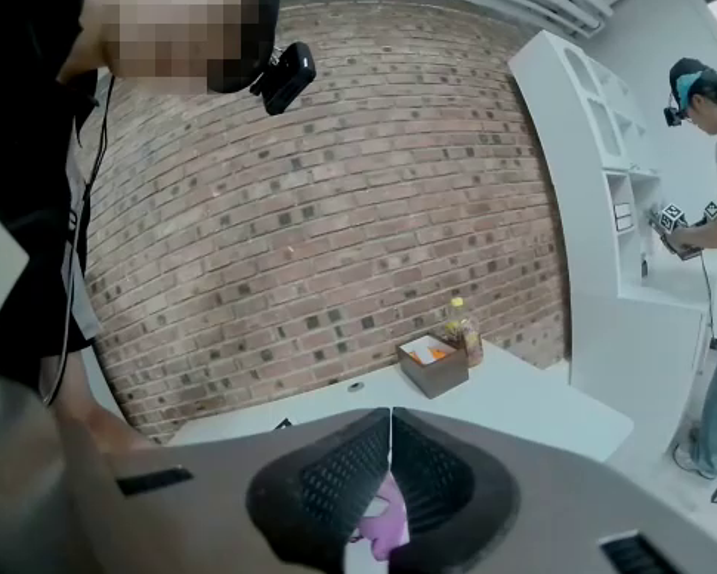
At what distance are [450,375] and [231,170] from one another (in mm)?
933

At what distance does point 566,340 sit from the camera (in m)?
0.87

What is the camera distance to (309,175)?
2.351 ft

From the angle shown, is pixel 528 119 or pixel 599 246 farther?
pixel 528 119

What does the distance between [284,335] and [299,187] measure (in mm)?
496

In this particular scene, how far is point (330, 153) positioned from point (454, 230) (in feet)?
1.71

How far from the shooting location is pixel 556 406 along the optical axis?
30.7 cm

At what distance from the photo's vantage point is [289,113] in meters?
0.69

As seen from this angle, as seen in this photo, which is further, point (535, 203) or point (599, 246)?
point (535, 203)

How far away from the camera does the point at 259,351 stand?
0.75 metres

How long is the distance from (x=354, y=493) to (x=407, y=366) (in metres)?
0.58

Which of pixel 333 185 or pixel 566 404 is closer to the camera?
pixel 566 404

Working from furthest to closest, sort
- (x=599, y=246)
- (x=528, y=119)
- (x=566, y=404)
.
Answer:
(x=528, y=119), (x=599, y=246), (x=566, y=404)

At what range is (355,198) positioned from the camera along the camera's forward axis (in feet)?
2.41

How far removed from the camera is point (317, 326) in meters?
0.76

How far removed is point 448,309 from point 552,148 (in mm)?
865

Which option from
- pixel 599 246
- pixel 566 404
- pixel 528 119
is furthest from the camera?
pixel 528 119

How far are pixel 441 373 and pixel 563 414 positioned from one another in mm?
292

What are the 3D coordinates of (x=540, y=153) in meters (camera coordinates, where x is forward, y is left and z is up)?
(0.778, -0.852, 0.677)

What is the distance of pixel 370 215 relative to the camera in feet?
2.44

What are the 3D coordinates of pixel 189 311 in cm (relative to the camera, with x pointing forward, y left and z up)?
(71.4, 60.0, -7.8)

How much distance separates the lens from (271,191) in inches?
27.97

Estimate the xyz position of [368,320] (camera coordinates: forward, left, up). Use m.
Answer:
(0.771, -0.035, -0.116)
